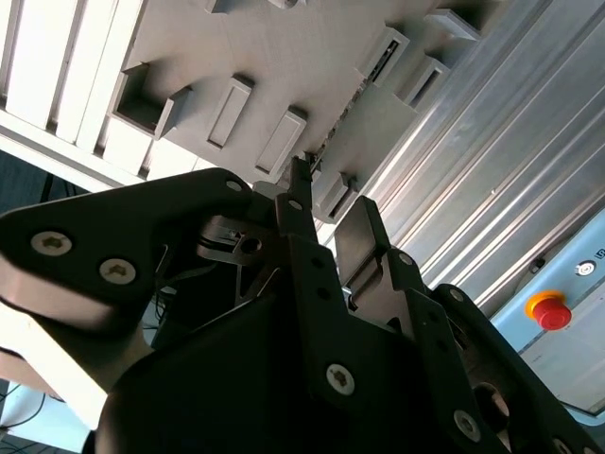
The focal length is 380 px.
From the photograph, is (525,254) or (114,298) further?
(525,254)

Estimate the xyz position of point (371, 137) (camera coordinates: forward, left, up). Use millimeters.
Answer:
(303, -56, 70)

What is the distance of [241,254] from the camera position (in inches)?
4.64

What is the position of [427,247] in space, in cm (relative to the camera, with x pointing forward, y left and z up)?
(36.5, -12.3, -2.3)

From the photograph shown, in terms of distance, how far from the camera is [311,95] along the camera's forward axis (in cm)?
28.6

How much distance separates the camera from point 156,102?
0.954ft

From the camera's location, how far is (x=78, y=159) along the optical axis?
32.3 centimetres

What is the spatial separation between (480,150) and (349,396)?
11.82 inches

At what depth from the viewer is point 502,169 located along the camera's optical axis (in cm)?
32.2

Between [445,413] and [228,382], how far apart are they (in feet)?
0.137

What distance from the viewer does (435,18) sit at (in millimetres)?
251

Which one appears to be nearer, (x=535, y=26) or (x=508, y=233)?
(x=535, y=26)

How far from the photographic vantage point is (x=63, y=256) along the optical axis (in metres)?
0.067

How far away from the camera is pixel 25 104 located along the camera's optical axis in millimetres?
297

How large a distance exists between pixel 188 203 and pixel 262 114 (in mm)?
212

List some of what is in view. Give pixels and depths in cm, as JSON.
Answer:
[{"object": "red stop button", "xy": [548, 309], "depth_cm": 33.7}, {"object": "fixture", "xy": [230, 112], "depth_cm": 28.4}]

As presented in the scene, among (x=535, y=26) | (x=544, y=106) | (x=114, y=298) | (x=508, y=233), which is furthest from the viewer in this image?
(x=508, y=233)

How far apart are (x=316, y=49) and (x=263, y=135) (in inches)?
2.99
